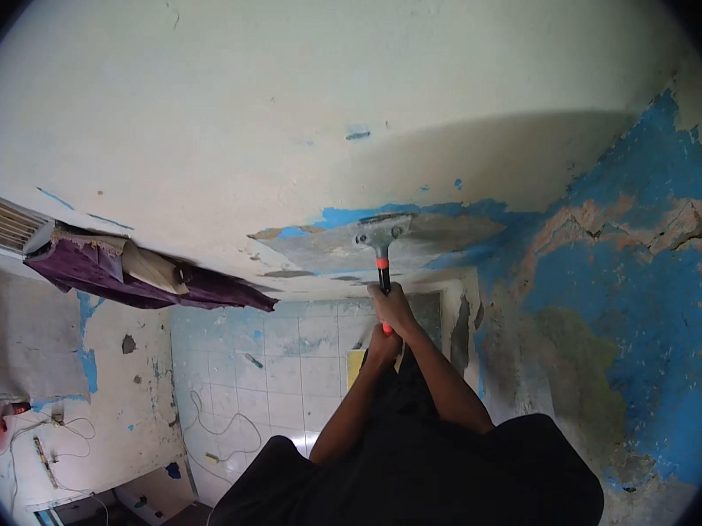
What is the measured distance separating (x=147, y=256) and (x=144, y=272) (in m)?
0.044

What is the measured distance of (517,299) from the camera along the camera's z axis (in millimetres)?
550

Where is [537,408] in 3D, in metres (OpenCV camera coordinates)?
(0.383, 0.291, 0.393)

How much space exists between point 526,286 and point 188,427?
290.9 centimetres

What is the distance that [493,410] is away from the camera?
64.0cm

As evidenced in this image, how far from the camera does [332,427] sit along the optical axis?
437 mm

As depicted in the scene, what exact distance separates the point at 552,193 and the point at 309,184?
0.370m

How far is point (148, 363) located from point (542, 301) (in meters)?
2.713

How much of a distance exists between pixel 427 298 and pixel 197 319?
6.550 feet

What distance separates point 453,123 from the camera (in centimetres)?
22.9

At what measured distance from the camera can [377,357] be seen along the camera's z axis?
51.0cm

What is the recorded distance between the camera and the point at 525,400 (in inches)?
17.83

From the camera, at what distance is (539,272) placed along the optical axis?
17.10 inches

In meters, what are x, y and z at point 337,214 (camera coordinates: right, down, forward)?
(-0.021, -0.078, 0.430)

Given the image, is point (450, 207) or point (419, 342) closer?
point (450, 207)

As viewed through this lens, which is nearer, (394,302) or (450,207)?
(450,207)

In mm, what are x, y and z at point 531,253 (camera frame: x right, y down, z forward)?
(375, -24, 469)

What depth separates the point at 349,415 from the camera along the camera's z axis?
1.475 feet

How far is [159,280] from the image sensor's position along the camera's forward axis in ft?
1.806

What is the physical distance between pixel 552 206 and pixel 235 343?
7.338 ft
